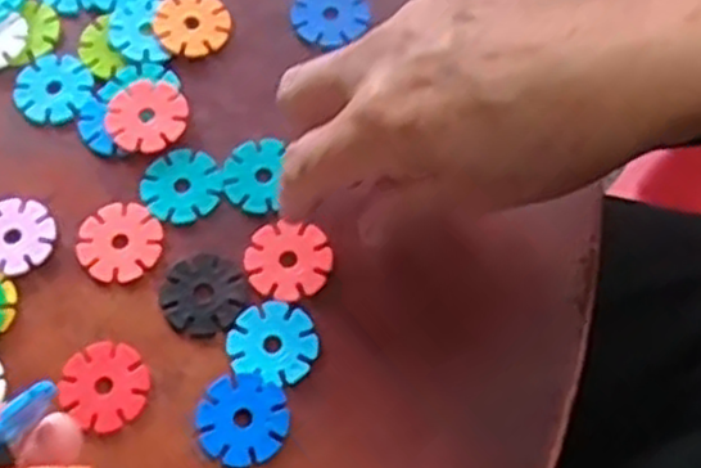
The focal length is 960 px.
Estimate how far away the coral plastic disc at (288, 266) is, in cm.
35.7
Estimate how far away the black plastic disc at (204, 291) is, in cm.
35.4
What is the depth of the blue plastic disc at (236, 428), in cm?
33.5
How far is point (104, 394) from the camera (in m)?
0.341
